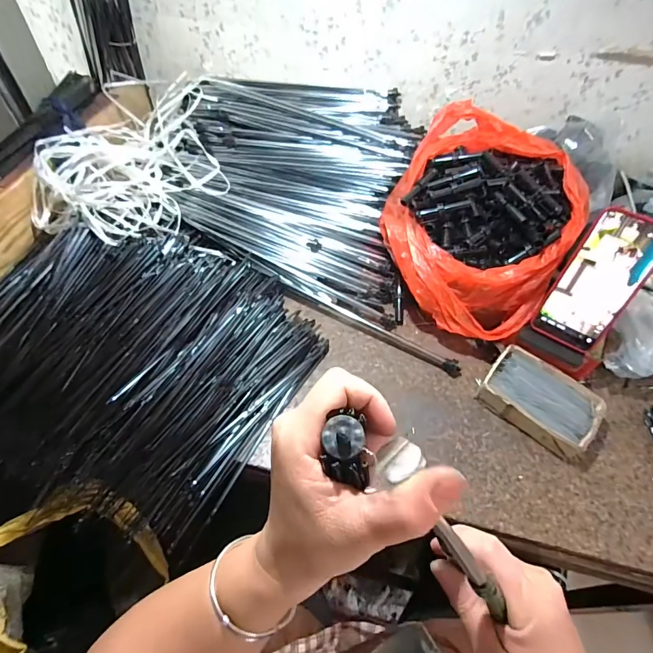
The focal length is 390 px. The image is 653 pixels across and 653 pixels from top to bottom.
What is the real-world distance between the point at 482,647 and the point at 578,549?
273 mm

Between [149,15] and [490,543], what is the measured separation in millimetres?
934

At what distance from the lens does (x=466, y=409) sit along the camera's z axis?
1.672ft

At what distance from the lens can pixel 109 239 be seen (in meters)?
0.523

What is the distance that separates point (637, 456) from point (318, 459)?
50.2 cm

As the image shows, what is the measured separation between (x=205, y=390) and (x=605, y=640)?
1.267 metres

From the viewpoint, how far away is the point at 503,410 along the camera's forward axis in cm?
49.2

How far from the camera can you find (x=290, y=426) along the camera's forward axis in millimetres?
185

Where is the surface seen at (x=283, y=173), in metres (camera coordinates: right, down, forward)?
(-0.075, -0.266, 0.677)

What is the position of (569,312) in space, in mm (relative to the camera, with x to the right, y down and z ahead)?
(302, -18, 490)

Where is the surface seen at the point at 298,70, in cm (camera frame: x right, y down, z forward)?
(-5.2, -47.9, 72.8)

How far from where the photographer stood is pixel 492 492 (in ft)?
1.485

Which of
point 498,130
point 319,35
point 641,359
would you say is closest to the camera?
point 641,359

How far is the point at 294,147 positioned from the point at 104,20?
1.242 ft

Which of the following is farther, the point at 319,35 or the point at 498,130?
the point at 319,35

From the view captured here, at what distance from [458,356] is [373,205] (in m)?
0.287

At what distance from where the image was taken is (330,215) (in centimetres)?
65.7

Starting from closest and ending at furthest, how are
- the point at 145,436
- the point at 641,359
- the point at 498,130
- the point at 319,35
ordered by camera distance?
the point at 145,436
the point at 641,359
the point at 498,130
the point at 319,35

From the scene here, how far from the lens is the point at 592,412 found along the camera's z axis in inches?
19.24

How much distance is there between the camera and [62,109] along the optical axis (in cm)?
60.6

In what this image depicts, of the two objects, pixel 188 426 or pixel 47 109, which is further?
pixel 47 109

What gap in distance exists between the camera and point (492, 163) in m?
0.539
